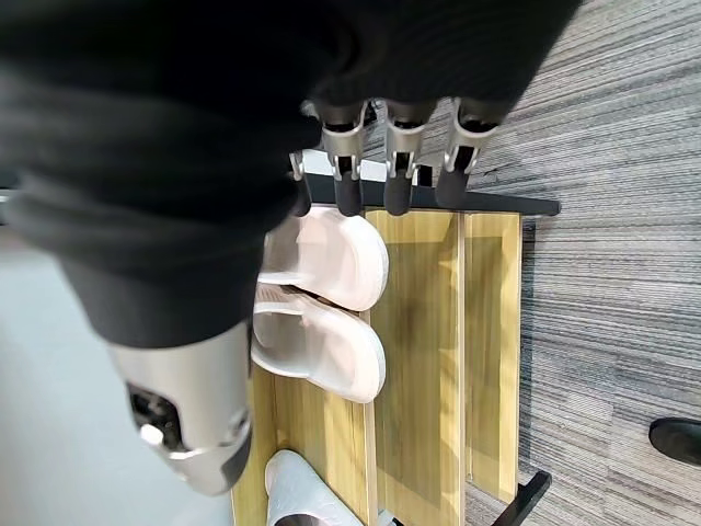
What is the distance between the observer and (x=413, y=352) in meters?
0.51

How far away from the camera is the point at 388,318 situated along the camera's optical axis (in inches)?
20.95

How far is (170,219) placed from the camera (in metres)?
0.04

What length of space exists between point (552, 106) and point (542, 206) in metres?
0.18

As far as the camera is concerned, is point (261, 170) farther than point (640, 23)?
No

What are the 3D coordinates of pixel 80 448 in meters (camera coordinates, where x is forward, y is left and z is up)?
(0.389, 0.288, -0.191)

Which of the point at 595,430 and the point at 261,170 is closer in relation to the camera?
the point at 261,170

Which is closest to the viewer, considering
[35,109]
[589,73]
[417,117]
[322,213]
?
[35,109]

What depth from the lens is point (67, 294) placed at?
14.76 inches

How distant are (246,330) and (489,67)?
0.212 feet

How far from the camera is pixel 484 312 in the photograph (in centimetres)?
60.3

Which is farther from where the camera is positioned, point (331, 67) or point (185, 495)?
point (185, 495)

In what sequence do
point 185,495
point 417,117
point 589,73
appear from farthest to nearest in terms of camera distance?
point 589,73 → point 185,495 → point 417,117

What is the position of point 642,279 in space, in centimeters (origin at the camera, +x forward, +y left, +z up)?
(51.6, -46.6, 0.2)

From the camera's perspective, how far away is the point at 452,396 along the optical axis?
18.57 inches

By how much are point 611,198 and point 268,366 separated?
22.51 inches

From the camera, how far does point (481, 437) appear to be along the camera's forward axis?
63.2cm

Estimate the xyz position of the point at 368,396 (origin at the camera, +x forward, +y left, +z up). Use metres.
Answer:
(0.305, -0.031, -0.103)

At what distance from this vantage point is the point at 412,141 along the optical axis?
147mm

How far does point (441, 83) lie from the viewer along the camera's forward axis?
0.217ft

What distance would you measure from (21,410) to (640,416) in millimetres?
825

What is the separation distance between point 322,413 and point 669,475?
54.6 centimetres

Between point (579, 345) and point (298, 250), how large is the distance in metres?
0.53
